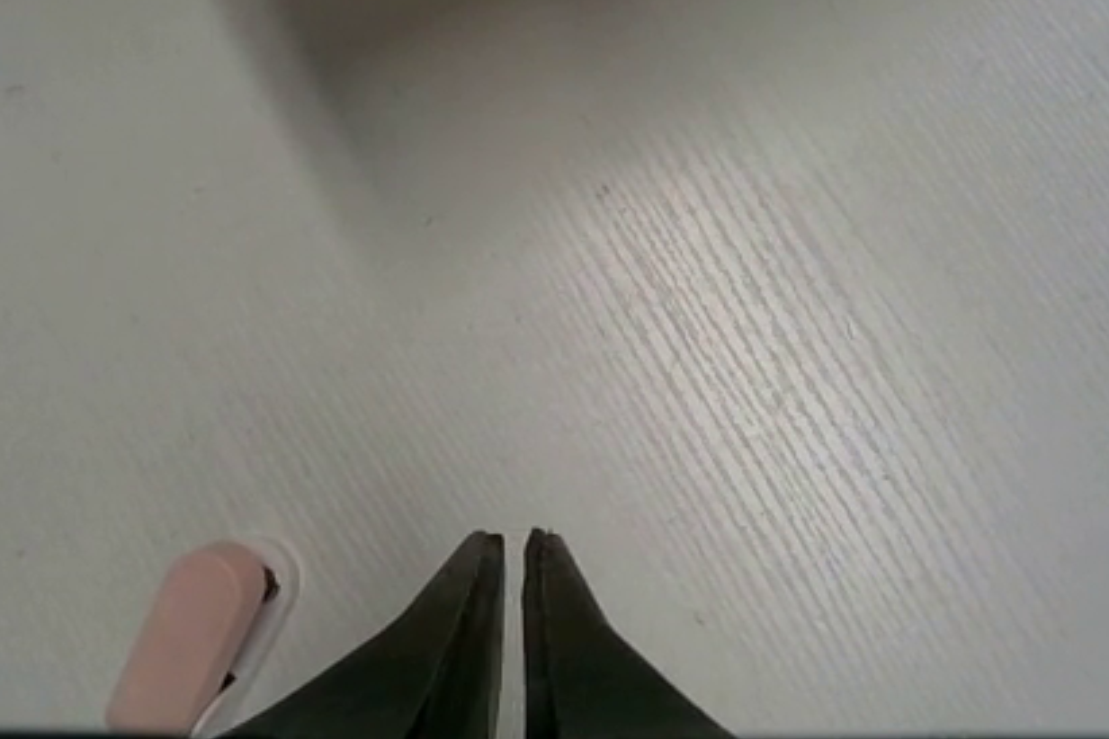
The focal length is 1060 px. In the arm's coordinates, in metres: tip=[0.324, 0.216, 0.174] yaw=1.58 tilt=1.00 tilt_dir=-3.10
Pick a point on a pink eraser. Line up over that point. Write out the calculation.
Pink eraser: pixel (195, 629)
Going straight down, the gripper lands at: (565, 561)
Offset right in the picture ≈ -0.095 m
Offset up in the picture ≈ -0.018 m
Picture right, in the arm's axes = (cos(yaw), sin(yaw)) = (cos(1.58), sin(1.58)) = (-0.009, 1.000)
Picture up, in the arm's axes = (-sin(yaw), cos(yaw)) = (-1.000, -0.009)
Move = offset right · picture right + offset up · picture up = -0.095 · (-0.009, 1.000) + (-0.018) · (-1.000, -0.009) = (0.019, -0.095) m
New position = tip + move = (0.324, 0.216) + (0.019, -0.095) = (0.343, 0.121) m
Length of the move = √(0.019² + (-0.095)²) = 0.097 m
Lined up already (within 0.02 m)? 0.097 ≥ 0.02, so no
